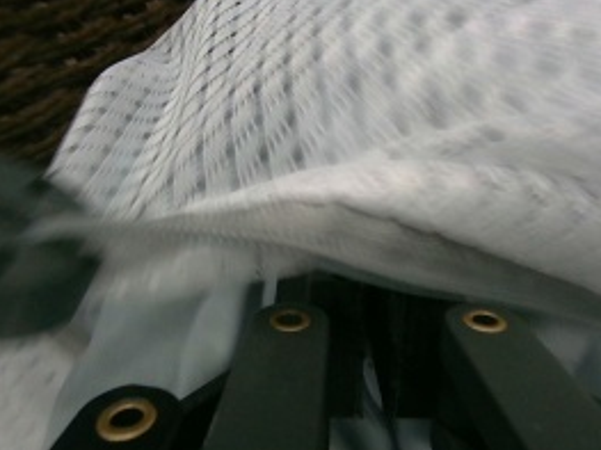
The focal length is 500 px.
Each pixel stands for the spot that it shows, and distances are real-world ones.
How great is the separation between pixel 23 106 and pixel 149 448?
0.146 meters

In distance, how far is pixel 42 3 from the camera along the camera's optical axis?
0.149 m

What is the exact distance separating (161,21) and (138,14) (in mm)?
11

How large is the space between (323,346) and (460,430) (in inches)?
0.93

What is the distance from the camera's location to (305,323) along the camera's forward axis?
7.0 cm

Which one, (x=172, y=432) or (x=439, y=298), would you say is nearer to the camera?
(x=172, y=432)

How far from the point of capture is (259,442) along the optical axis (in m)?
0.049

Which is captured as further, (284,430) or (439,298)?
(439,298)

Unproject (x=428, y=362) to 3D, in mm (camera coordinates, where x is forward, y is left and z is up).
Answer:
(75, -20, -21)

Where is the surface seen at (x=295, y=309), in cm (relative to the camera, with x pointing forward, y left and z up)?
(7.3, 0.1, -1.2)

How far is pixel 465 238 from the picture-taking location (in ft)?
0.253

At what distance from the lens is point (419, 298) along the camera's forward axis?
0.248 feet

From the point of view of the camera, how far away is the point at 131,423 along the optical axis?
58 mm

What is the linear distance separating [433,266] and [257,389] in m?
0.036

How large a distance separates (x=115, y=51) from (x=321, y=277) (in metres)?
0.136

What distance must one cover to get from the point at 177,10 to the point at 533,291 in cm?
16.4

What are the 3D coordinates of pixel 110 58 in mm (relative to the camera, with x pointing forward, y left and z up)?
(177, 67, 59)

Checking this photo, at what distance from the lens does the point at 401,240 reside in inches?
3.07

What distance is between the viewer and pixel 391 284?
0.266 ft

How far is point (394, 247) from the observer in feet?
0.258
